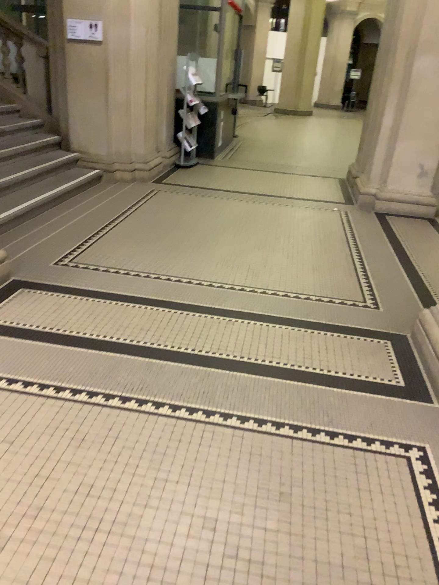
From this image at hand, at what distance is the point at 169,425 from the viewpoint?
2143mm

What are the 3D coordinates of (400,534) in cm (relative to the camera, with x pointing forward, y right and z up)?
(172, 65, -88)

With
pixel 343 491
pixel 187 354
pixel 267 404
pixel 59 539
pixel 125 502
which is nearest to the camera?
pixel 59 539

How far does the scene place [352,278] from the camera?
12.8 ft

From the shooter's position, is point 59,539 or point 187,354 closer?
point 59,539

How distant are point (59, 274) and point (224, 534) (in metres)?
2.38

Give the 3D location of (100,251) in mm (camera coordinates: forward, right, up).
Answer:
(3984, -971, 286)

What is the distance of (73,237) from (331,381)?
266 centimetres

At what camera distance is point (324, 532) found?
1.70 metres

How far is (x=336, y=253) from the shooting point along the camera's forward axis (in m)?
4.41

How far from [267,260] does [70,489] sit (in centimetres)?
269

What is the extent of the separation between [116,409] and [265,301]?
148 cm

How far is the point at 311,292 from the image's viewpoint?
3.58 metres

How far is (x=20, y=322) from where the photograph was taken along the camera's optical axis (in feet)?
9.39

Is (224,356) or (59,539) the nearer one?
(59,539)

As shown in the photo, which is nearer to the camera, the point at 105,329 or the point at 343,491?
the point at 343,491

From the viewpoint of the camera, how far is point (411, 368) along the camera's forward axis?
2.74 meters

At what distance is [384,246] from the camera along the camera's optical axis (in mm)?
4711

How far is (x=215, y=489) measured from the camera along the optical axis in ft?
6.06

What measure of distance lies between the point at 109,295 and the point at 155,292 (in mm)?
311

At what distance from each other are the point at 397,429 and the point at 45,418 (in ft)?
5.22

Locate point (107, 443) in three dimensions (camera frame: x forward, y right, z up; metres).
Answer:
(2.01, -0.46, -0.65)

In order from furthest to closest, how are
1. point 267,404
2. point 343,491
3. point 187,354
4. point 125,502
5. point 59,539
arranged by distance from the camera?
point 187,354 > point 267,404 > point 343,491 > point 125,502 > point 59,539
